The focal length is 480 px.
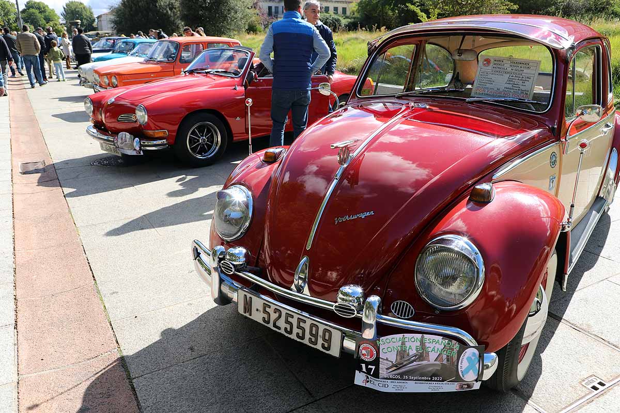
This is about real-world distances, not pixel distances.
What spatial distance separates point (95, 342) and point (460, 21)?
3.40m

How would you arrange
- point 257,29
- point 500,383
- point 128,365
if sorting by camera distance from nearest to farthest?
point 500,383 < point 128,365 < point 257,29

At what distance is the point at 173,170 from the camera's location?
269 inches

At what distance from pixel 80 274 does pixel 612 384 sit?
3.72m

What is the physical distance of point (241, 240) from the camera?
9.02ft

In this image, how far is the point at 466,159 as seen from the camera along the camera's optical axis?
2.51 metres

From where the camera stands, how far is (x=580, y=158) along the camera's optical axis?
137 inches

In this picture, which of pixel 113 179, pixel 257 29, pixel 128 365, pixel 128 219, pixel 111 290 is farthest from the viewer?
pixel 257 29

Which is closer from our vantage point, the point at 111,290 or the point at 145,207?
the point at 111,290

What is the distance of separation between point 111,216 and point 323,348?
3655 mm

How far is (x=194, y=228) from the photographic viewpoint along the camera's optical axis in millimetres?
4727

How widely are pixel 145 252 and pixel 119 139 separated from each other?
2.74 metres

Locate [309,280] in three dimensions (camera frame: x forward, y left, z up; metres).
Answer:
(2.39, 0.00, -0.37)

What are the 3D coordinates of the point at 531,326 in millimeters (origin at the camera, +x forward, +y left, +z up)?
(2307, -1064, -575)

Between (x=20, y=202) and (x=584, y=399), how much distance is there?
5800mm

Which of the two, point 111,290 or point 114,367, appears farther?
point 111,290

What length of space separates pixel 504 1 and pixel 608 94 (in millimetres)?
12730

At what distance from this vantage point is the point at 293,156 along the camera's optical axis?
2881mm

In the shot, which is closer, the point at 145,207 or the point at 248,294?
the point at 248,294

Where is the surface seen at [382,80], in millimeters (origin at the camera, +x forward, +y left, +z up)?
(4070, -611, 1066)

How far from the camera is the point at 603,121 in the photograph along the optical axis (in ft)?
13.0

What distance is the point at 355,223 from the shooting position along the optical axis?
7.82 ft

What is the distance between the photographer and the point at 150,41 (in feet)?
47.3
